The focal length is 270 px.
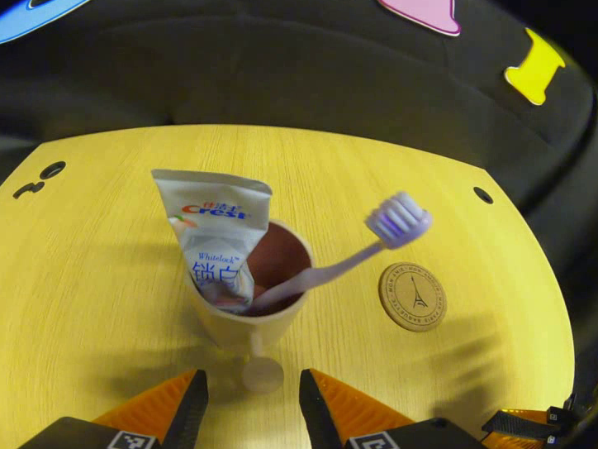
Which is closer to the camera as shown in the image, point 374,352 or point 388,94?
point 374,352

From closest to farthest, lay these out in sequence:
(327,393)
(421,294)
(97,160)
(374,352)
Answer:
(327,393)
(374,352)
(421,294)
(97,160)

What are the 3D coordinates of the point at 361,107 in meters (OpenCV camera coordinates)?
(0.113, -0.229, 0.407)

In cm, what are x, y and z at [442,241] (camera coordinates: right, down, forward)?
(20.9, 2.1, 34.5)

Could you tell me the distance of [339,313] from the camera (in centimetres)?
23.8

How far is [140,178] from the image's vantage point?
0.32m

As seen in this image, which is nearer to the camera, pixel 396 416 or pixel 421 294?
pixel 396 416

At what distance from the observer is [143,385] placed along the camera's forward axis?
148mm

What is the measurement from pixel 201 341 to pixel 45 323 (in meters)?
0.17

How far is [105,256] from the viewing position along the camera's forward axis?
0.734 feet

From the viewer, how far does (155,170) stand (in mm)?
94

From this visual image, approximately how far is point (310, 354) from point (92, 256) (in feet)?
0.83

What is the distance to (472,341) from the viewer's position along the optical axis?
9.54 inches

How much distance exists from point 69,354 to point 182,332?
11.9 cm

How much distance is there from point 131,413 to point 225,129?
46.8cm

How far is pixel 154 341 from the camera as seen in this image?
0.590 ft

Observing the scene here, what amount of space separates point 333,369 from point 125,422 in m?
0.18

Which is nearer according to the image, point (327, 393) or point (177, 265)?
point (327, 393)

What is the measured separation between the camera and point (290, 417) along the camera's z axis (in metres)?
0.16

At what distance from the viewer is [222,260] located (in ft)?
0.42

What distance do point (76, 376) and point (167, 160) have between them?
13.45 inches

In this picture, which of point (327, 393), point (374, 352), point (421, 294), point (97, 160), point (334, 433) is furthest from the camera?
point (97, 160)

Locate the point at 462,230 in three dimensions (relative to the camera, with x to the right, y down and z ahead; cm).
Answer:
(27.3, 0.1, 37.9)
